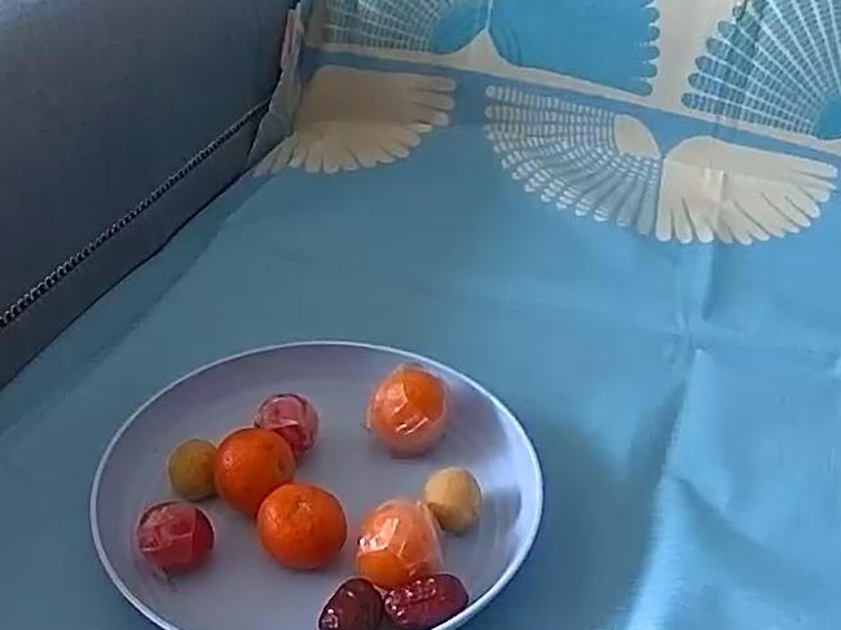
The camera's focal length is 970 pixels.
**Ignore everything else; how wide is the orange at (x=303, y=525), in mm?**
38mm

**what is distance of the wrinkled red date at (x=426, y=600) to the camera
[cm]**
37.6cm

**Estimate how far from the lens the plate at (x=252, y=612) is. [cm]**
38.7cm

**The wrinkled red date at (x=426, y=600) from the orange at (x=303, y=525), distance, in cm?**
6.2cm

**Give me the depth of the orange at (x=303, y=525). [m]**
0.396m

